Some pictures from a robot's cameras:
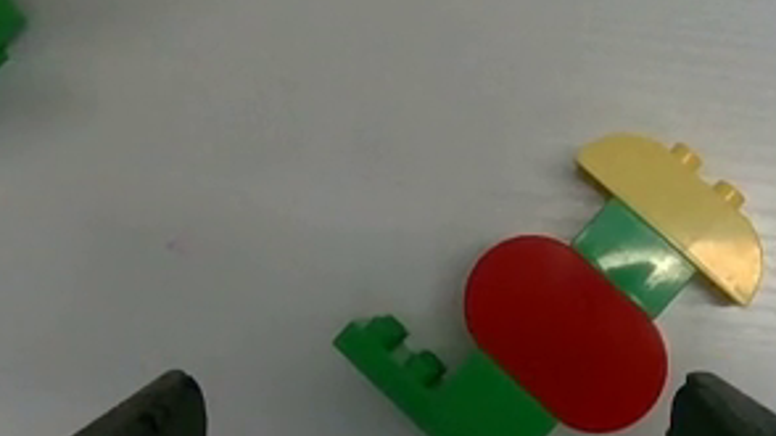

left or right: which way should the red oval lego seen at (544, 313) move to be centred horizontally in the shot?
left
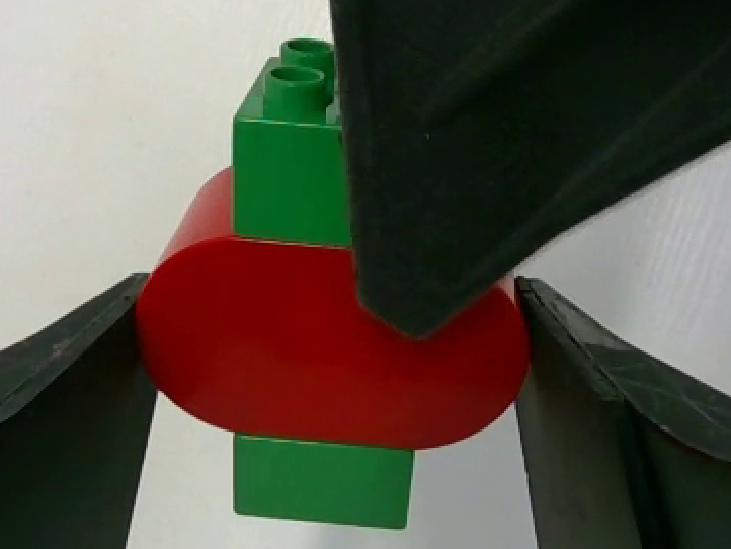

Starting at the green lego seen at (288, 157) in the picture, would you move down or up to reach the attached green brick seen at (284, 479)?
down
